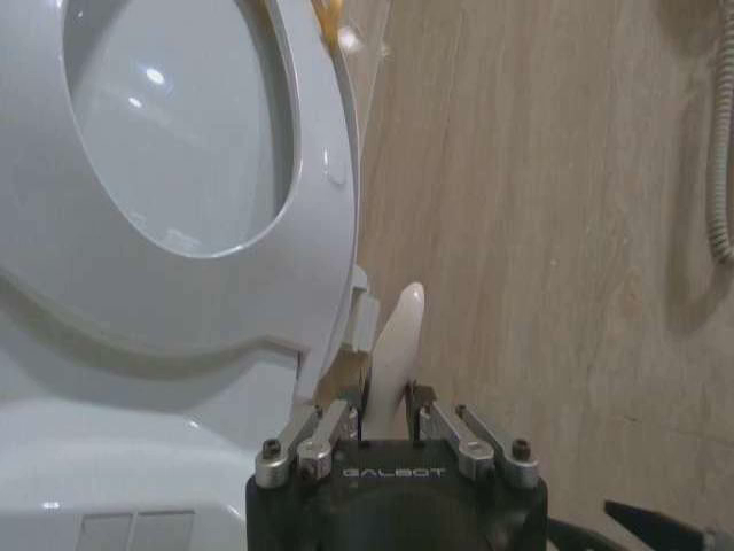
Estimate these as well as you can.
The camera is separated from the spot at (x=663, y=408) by 44.9 centimetres.
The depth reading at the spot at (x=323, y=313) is 41.6 centimetres.
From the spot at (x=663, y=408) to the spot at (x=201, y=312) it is 53.1 centimetres.
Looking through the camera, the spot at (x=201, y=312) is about 32.9 centimetres away.
